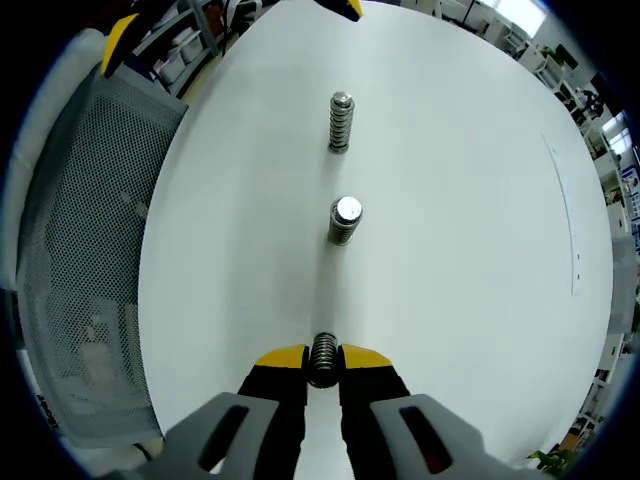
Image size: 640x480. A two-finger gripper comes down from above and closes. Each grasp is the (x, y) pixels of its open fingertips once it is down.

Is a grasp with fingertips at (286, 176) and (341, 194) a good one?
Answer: No

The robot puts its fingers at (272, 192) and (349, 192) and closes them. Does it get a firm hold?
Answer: No

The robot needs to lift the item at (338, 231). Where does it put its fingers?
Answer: [[311, 217], [371, 235]]

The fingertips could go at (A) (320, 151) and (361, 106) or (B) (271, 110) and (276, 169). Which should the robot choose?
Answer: A

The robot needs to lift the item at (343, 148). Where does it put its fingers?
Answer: [[328, 105], [353, 150]]

